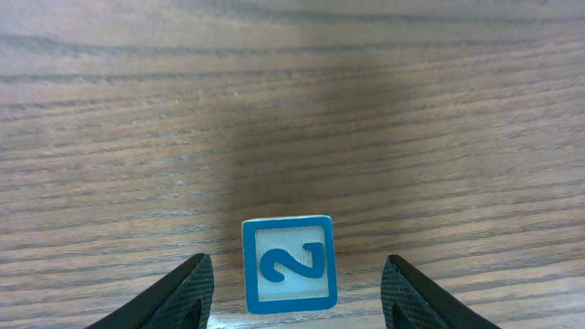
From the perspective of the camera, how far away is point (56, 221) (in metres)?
0.125

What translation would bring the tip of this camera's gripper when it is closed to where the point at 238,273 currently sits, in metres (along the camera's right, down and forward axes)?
(-0.022, 0.012, 0.028)

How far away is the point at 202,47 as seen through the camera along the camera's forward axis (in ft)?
0.453

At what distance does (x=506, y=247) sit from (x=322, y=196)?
0.082 m

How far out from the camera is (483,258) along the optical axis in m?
0.125

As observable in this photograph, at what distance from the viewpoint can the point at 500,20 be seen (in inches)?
5.60

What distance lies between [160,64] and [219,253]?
0.296 ft

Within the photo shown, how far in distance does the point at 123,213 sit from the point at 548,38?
0.212m

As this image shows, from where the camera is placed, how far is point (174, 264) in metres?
0.123

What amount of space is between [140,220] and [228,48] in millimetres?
86

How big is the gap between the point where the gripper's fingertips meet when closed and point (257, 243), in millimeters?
14

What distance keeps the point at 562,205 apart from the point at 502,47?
77 millimetres

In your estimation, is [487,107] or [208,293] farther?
[487,107]

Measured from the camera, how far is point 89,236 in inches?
4.90

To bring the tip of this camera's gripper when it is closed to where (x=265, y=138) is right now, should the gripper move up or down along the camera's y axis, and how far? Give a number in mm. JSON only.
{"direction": "up", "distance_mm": 45}

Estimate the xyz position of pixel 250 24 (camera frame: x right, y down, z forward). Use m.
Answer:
(-0.021, -0.067, 0.140)

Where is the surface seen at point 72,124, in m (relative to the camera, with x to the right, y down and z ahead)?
(-0.100, -0.018, 0.132)

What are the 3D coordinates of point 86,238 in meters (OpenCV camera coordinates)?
(-0.088, 0.031, 0.124)

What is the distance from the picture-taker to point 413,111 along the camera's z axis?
0.442 ft

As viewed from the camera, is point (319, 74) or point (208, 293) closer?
point (208, 293)

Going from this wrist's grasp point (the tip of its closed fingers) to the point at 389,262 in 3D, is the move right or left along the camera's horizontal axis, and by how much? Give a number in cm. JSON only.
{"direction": "right", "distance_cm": 2.9}

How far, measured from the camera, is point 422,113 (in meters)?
0.135

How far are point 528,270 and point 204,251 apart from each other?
0.451 feet

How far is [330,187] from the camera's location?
129 mm
